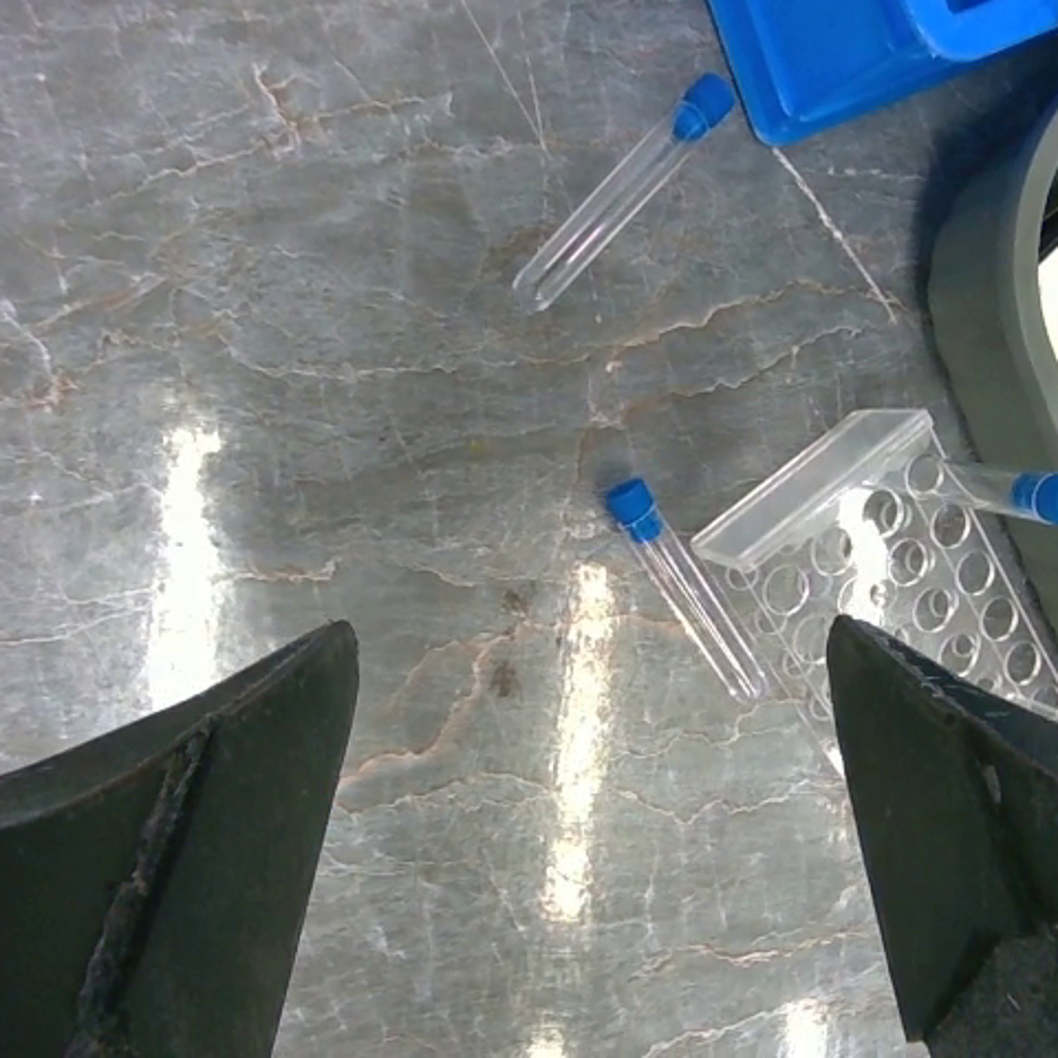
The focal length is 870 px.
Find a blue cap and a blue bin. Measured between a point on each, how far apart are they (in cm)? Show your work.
Blue cap: at (708, 100), depth ≈ 24.9 cm
Blue bin: at (816, 65), depth ≈ 22.9 cm
Offset across the image ≈ 2.6 cm
Depth offset = 24.9 - 22.9 = 2.0 cm
Distance = √(offset across the image² + depth offset²) = √(2.6² + 2.0²) = 3.3 cm
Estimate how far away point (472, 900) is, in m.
0.267
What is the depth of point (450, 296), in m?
0.243
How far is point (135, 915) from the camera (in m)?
0.079
